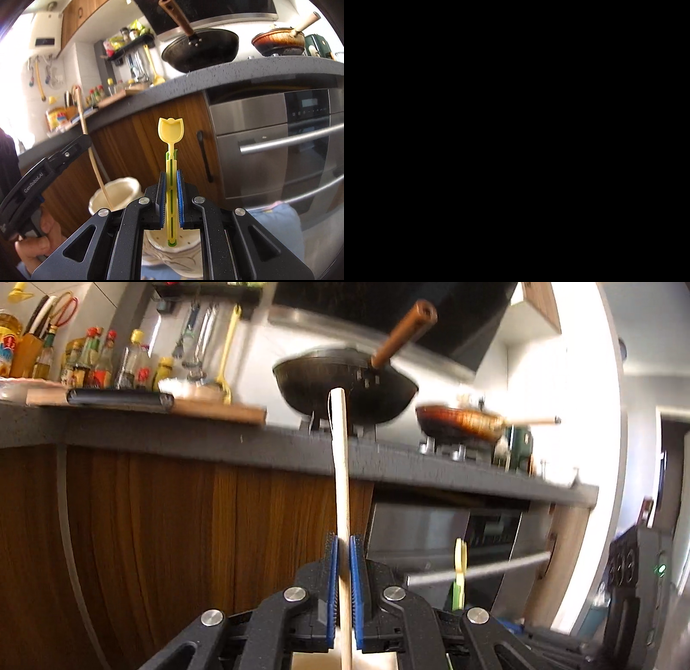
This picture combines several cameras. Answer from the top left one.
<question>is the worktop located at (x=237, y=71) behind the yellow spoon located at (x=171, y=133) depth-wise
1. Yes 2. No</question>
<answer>1</answer>
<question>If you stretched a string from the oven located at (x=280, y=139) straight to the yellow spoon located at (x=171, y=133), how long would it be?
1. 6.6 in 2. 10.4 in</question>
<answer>2</answer>
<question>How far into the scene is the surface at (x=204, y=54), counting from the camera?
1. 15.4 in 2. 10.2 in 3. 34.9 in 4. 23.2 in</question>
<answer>1</answer>
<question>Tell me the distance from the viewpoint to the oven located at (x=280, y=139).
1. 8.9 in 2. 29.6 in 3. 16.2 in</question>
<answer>1</answer>
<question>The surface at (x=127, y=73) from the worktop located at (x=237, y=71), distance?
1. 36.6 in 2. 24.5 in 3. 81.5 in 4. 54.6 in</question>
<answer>1</answer>
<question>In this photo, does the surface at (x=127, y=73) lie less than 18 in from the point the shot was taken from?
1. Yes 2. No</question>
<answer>2</answer>
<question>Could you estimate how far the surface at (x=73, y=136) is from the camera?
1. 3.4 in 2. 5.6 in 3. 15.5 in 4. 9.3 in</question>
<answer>3</answer>
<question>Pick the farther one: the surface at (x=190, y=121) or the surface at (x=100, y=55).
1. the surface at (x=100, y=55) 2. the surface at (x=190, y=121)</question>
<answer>1</answer>
